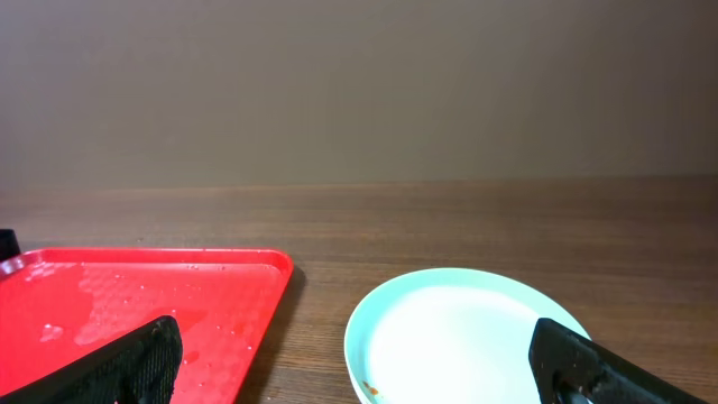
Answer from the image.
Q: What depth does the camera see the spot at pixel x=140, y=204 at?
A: Its depth is about 62.5 cm.
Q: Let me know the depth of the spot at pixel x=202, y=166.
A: 67.0 cm.
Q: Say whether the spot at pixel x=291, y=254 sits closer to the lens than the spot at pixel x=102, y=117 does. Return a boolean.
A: true
